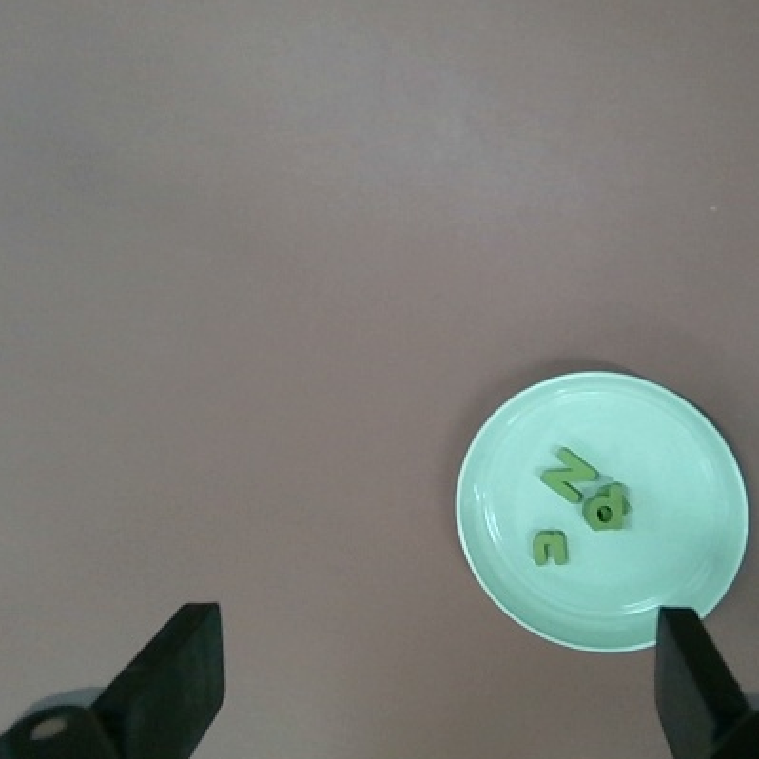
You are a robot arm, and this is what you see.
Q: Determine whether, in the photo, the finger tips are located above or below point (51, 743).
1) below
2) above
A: 2)
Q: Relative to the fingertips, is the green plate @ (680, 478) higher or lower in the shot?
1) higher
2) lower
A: 1)
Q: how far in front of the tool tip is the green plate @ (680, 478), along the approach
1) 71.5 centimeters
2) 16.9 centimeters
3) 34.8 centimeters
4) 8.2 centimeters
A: 3)
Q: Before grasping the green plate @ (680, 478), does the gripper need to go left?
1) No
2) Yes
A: 1)
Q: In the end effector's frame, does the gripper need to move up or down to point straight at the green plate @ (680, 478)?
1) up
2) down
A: 2)
